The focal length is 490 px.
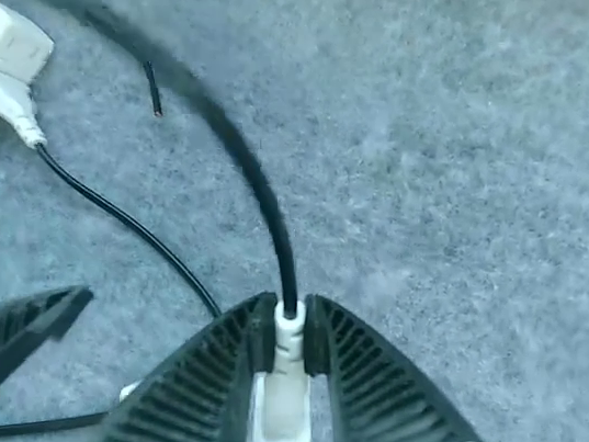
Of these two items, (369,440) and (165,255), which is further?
(165,255)

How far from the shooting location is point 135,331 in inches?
9.11

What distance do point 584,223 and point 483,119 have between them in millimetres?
54

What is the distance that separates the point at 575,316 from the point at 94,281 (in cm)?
20.6

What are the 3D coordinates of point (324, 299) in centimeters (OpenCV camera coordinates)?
(0.8, 2.1, 12.9)

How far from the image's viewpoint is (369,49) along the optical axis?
20.4cm

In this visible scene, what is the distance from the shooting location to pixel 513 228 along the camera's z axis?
0.18 m

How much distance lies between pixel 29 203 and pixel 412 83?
191 mm

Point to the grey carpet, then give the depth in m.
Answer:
(488,121), 0.189 m

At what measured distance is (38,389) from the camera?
0.25 metres

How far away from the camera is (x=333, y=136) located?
0.21 m

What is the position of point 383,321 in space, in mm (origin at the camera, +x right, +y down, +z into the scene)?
(36, 41, 198)

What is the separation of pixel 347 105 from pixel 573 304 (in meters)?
0.12

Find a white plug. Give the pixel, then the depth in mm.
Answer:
(281, 404), 129 mm

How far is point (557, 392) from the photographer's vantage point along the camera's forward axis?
179 millimetres

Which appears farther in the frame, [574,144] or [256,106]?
[256,106]

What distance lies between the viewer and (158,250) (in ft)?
0.75

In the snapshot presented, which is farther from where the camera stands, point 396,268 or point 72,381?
point 72,381

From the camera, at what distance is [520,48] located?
186 millimetres
